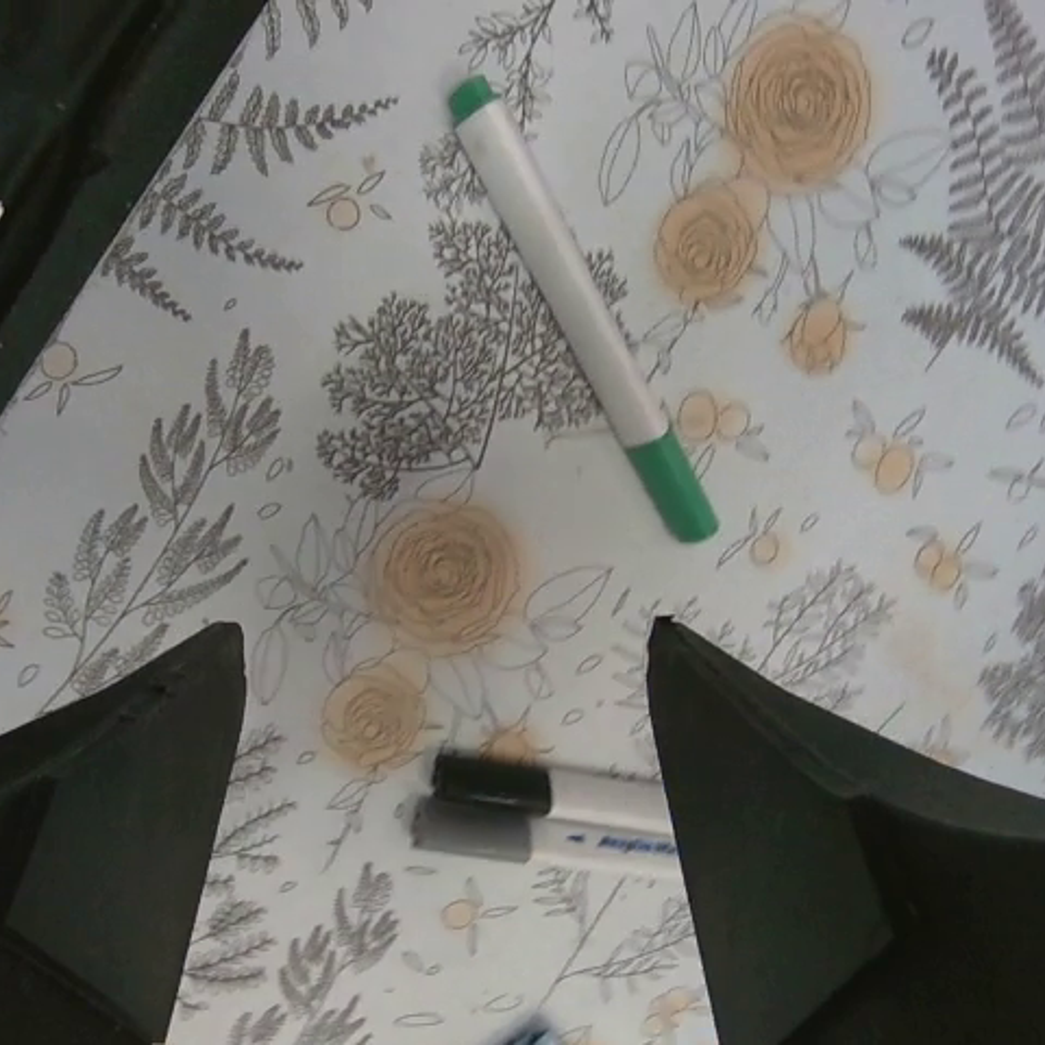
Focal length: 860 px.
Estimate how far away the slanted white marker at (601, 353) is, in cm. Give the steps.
Physical size ≈ 12.3 cm
Edges: (462, 84), (698, 540)
Size in pixels = √((698 - 462)² + (540 - 84)²) = 513 px
Distance from the camera = focal length · physical size / size in pixels = 860 · 12.3 / 513 = 20.6 cm
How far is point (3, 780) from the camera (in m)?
0.080
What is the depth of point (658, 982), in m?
0.255
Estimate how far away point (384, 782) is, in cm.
22.7
